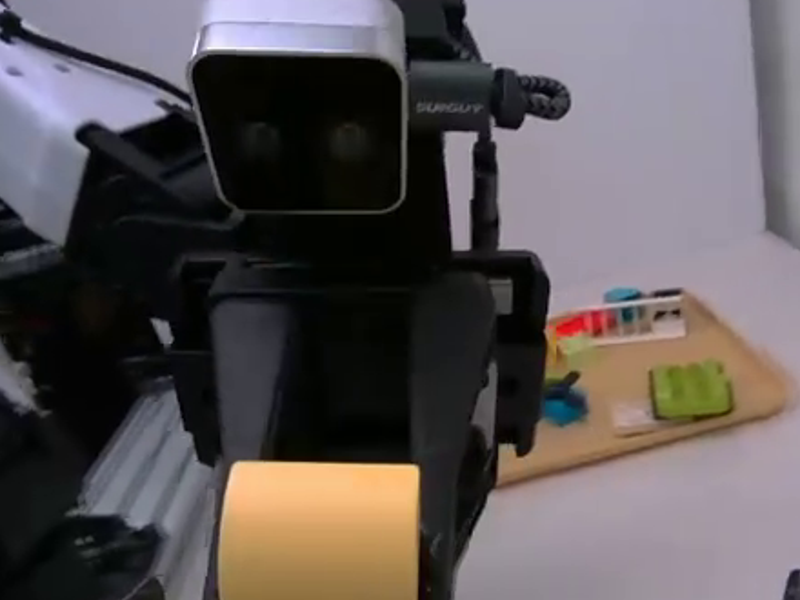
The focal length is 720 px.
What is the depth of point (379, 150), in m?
0.15
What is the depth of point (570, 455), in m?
0.58
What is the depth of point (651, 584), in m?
0.45
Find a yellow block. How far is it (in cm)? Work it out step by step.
Location: (319, 562)
Edge pixels: (219, 591), (417, 591)
Size in pixels = 417 - 219 = 198 px
Actual size ≈ 3.2 cm
Depth = focal length × actual size / size in pixels = 720 × 3.2 / 198 = 11.6 cm
